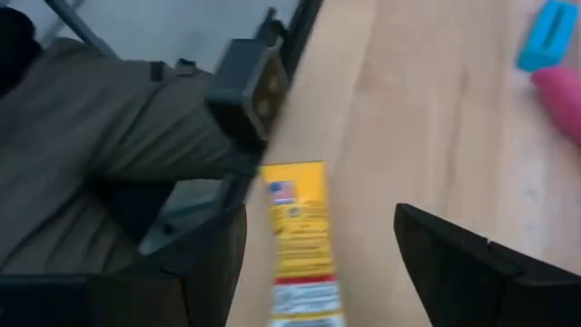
Swinging the camera left or right: which one points it more away from the light-blue eraser block at (543, 51)?
A: right
B: left
B: left
Picture a shutter sliding down over the image from the top. Which gets covered first: the light-blue eraser block at (543, 51) or the yellow packet at (307, 299)?
A: the yellow packet
B: the light-blue eraser block
B: the light-blue eraser block
If the yellow packet at (307, 299) were moved to the other side of the light-blue eraser block at (543, 51), which way would it travel in the picture, left or right?
A: right
B: left
A: right
